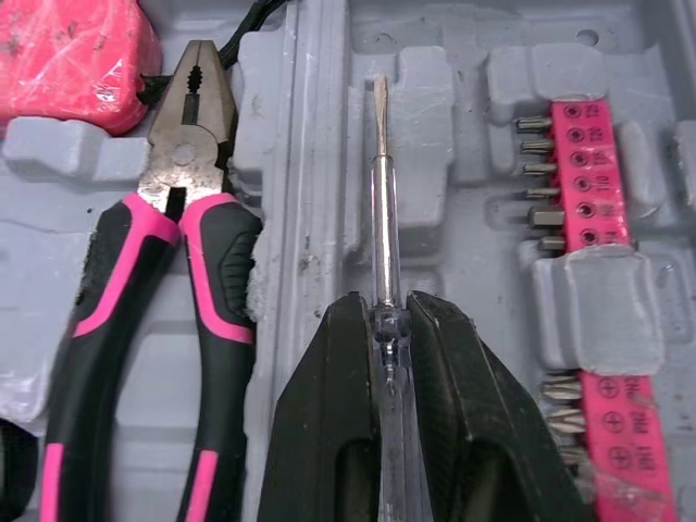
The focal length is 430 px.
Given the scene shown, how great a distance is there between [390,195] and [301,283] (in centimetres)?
3.3

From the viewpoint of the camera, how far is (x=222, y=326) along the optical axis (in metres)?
0.111

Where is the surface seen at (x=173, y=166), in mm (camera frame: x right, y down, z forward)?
(-53, -29, 127)

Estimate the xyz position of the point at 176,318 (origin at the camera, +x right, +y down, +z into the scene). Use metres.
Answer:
(-0.051, 0.016, 0.125)

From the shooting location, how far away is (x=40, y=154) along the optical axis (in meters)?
0.131

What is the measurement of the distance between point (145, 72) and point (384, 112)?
0.275ft

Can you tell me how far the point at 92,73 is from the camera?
135mm

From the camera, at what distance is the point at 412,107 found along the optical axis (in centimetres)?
12.7

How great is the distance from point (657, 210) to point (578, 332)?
0.142 ft

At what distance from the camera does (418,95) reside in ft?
0.421

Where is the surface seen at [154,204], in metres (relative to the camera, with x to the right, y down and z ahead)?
(-0.057, -0.017, 0.124)

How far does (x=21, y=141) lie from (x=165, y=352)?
0.270ft

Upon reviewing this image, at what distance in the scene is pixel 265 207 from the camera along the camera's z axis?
0.399ft

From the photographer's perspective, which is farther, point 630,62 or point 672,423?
point 630,62

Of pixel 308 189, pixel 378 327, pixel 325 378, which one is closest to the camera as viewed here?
pixel 325 378

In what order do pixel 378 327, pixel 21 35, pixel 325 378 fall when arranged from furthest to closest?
pixel 21 35, pixel 378 327, pixel 325 378

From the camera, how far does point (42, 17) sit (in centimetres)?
14.3

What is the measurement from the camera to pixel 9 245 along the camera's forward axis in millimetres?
136

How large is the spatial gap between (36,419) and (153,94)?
0.343ft

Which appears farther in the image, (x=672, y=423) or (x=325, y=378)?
(x=672, y=423)

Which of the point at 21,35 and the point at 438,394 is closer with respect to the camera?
the point at 438,394

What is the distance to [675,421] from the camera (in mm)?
111
